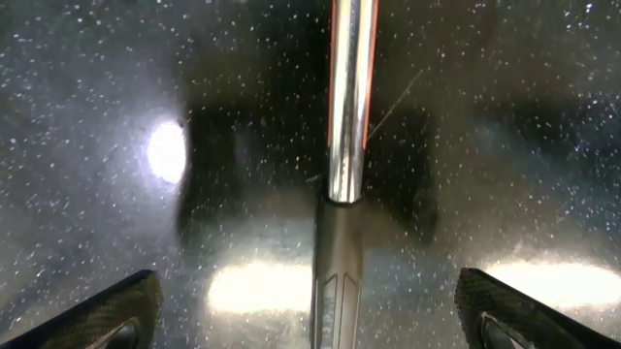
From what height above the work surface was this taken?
about 9.5 cm
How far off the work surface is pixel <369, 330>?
about 0.0 cm
